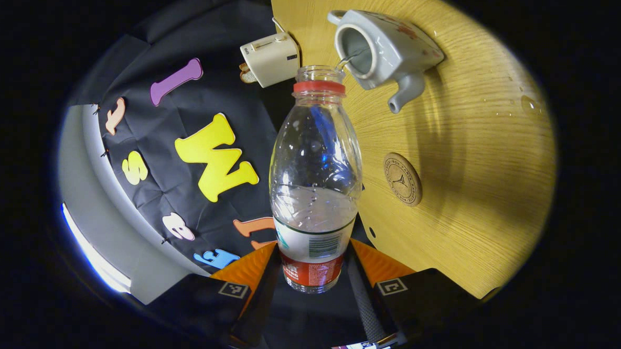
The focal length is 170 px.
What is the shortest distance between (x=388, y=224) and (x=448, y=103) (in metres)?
0.38

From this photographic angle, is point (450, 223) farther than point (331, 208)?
Yes

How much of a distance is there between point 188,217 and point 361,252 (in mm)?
938

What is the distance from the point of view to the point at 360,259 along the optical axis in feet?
0.33

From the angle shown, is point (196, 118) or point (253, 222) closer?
point (196, 118)

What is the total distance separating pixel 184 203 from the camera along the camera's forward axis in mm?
677

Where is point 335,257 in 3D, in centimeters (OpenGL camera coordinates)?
(1.7, -6.5, -10.3)

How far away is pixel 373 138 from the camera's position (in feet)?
0.93

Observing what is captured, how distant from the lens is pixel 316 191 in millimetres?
83

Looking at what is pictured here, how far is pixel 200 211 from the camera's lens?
2.278ft

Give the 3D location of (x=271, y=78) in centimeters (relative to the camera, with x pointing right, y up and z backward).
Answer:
(-11.4, 31.1, -39.9)

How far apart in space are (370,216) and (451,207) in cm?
41.5

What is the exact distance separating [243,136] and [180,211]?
60.3 cm

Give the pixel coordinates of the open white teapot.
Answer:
[383,49]

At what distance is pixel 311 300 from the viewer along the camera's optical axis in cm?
64.0

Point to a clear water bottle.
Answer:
[315, 165]

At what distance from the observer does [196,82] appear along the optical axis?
1.632 ft

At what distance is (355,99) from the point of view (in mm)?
269

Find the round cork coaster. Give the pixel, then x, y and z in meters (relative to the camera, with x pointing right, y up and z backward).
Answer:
(402,179), at (0.149, -0.009, -0.243)
